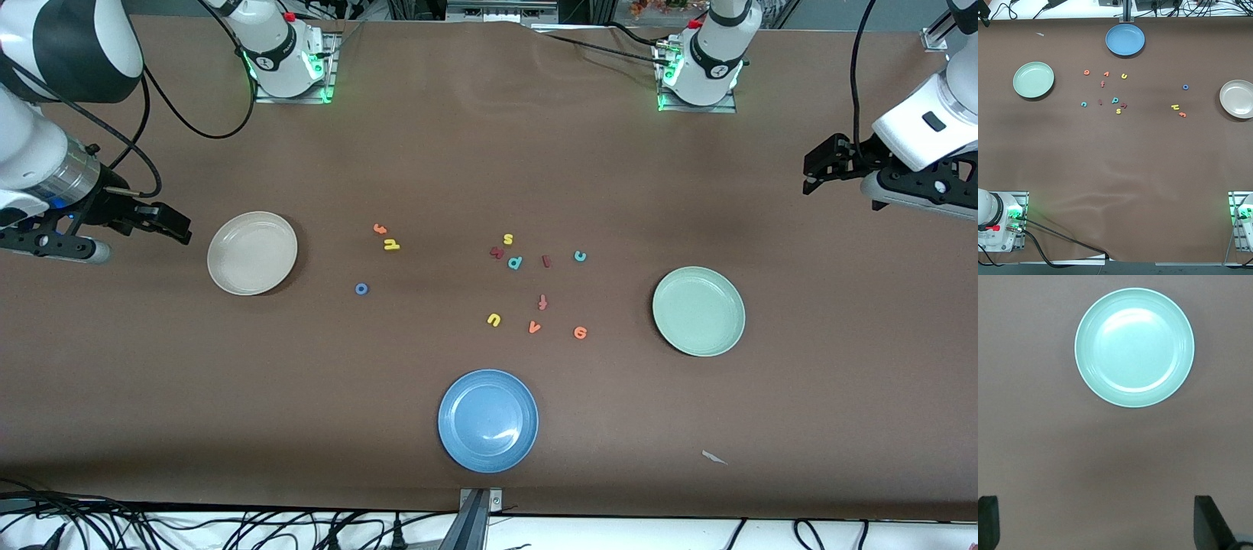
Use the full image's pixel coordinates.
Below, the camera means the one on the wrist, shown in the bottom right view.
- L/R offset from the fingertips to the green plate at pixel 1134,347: right 4 centimeters
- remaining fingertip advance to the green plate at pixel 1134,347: 41 centimeters
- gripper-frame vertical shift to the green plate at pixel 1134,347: up 8 centimeters
